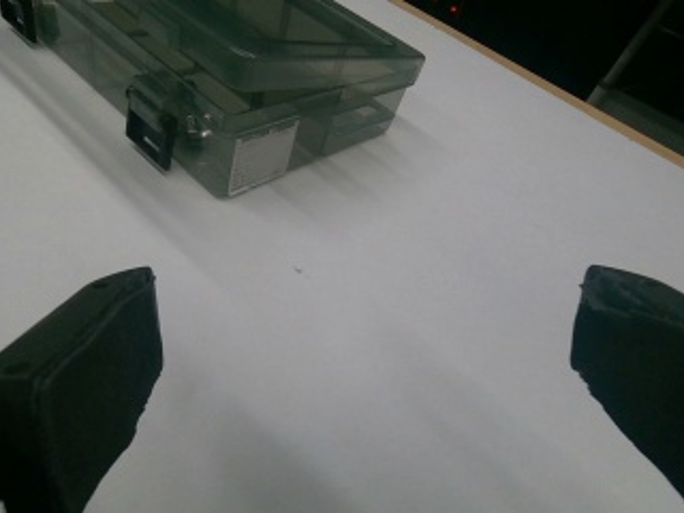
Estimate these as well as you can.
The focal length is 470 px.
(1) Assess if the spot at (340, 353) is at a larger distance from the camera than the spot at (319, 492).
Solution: yes
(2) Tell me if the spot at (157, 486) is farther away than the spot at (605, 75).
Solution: no
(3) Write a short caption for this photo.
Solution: Open gripper facing a case on a table
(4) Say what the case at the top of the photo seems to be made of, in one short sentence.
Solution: It seems to be made of see-through, tinted plastic.
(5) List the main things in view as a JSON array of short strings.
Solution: ["clear plastic case", "black latches", "printed label", "white tabletop", "two dark gripper fingers"]
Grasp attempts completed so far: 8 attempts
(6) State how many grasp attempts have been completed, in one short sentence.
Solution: 8 attempts have been completed so far.
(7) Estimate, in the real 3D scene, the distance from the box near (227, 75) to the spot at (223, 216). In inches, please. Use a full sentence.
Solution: Measured point to point, the box near (227, 75) and the spot at (223, 216) are 2.2 in apart.
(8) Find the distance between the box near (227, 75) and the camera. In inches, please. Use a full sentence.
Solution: In camera coordinates, the box near (227, 75) has a depth of 6.1 in.
